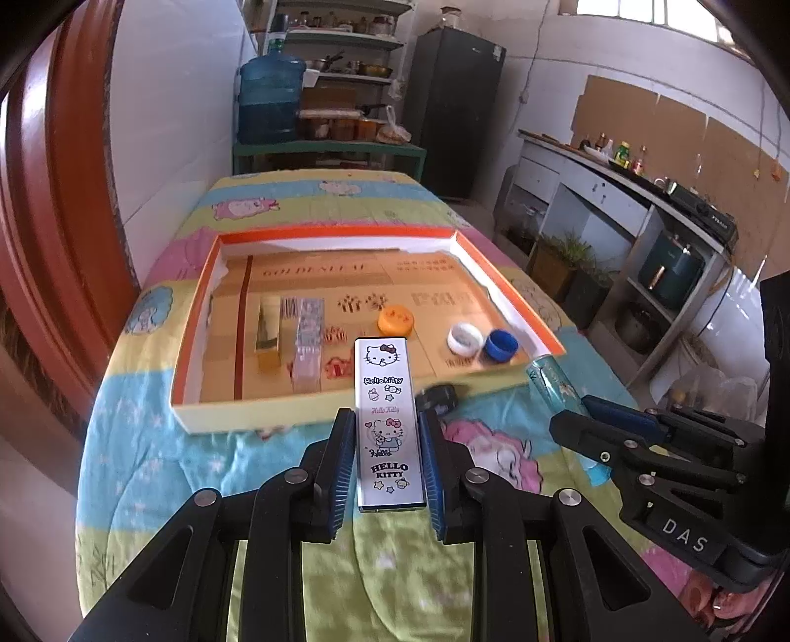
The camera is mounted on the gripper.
Estimate where the white Hello Kitty lighter is relative to the camera in 3D, returning x, y, z in centimetres with axes x right, y down, z forward.
(0.0, 3.9, 11.3)

